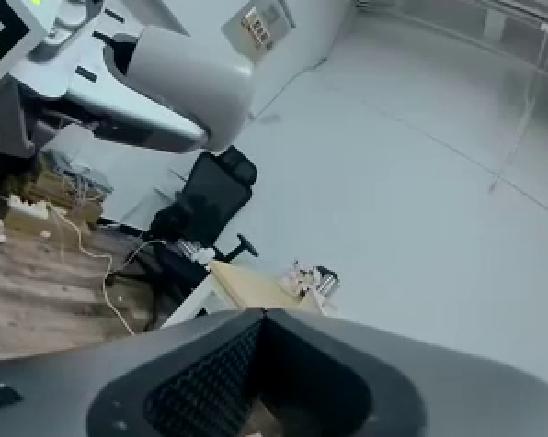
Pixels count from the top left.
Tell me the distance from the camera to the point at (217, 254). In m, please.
1.8
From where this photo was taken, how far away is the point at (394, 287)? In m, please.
1.6
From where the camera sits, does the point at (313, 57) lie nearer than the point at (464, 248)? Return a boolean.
false
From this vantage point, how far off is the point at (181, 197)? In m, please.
1.4
